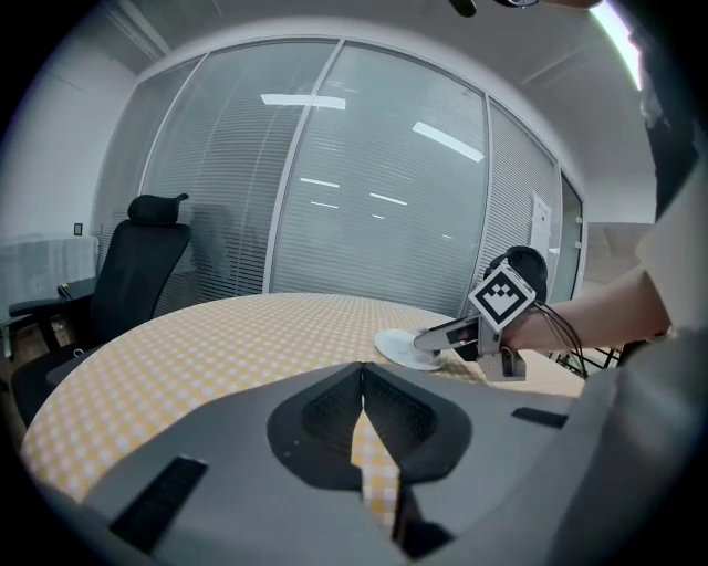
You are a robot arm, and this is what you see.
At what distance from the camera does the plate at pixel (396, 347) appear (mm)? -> 309
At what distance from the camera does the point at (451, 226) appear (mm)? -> 787
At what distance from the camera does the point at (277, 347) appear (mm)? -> 251
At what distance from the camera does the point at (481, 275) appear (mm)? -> 853
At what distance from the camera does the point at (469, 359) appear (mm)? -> 251
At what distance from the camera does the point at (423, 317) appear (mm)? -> 567
